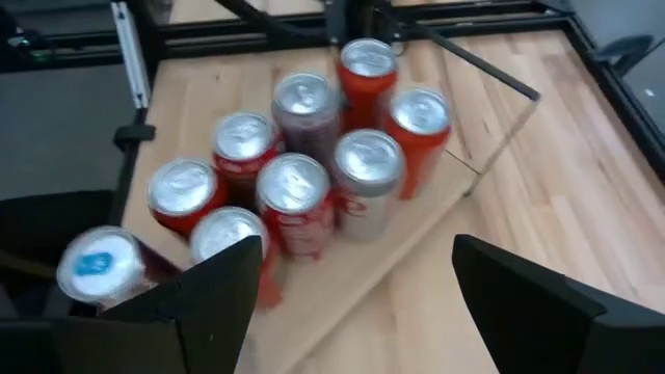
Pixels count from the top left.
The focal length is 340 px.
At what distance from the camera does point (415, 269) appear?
40.2 cm.

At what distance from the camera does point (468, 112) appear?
51.8 cm.

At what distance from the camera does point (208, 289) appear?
7.0 cm.

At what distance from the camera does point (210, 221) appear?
25.6 cm.

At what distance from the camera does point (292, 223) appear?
27.0 cm.

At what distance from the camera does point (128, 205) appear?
45.2 cm.

